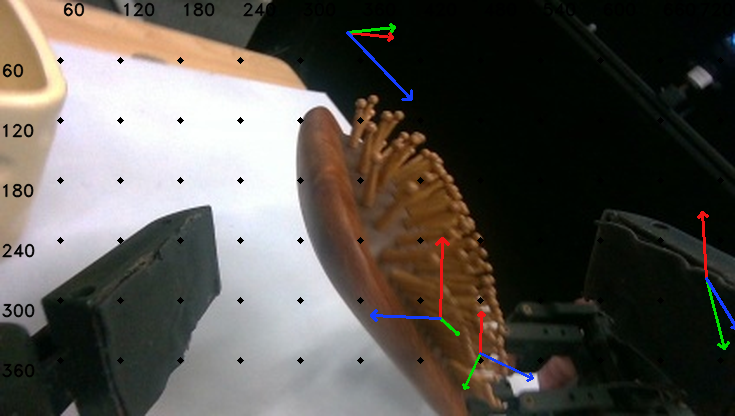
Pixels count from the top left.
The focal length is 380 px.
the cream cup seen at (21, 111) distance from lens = 0.127 m.
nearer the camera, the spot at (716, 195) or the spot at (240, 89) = The spot at (240, 89).
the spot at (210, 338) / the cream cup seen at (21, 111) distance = 0.156 m.
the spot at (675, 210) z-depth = 0.891 m.
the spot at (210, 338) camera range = 0.232 m.
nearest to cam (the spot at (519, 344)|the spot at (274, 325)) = The spot at (519, 344).
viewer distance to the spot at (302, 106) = 0.505 m.
